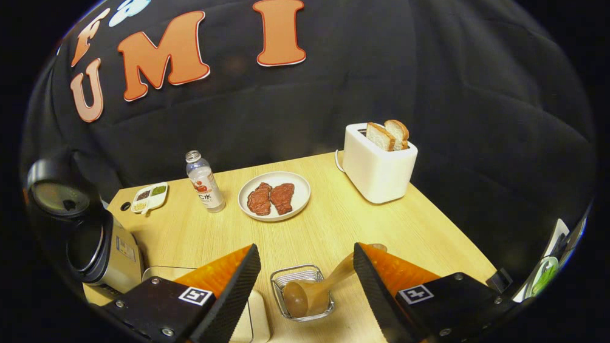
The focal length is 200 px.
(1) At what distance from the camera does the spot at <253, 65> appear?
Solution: Around 510 mm.
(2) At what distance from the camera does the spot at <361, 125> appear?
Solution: Around 536 mm.
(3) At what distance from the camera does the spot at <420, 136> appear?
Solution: Around 715 mm.
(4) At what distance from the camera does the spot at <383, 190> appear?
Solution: Around 429 mm.
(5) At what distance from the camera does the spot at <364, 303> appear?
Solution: Around 245 mm.
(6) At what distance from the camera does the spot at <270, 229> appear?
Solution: Around 430 mm.
